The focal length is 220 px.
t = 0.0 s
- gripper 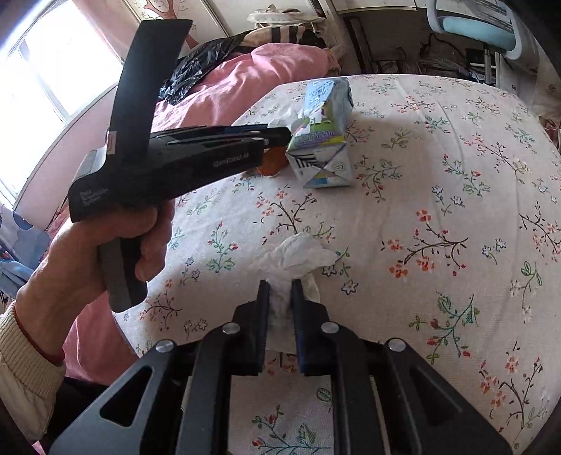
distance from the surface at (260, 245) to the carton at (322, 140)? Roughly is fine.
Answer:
86 mm.
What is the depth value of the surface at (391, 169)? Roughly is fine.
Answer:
152 mm.
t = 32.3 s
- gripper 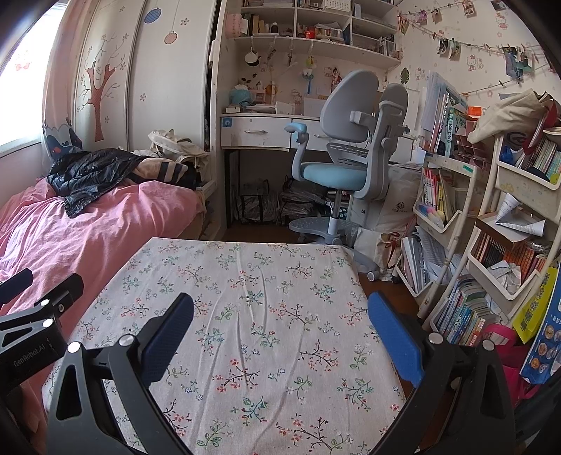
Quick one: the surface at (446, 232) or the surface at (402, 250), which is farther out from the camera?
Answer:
The surface at (402, 250).
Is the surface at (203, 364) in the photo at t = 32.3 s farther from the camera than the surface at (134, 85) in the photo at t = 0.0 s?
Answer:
Yes.
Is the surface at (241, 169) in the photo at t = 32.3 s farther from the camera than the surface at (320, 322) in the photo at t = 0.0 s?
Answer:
Yes.
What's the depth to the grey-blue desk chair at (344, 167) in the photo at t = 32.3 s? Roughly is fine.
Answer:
788 mm.
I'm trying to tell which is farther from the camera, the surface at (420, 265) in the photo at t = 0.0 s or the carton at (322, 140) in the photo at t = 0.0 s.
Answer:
The carton at (322, 140) in the photo at t = 0.0 s.
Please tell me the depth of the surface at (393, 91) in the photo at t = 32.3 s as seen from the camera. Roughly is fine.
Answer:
611 mm.
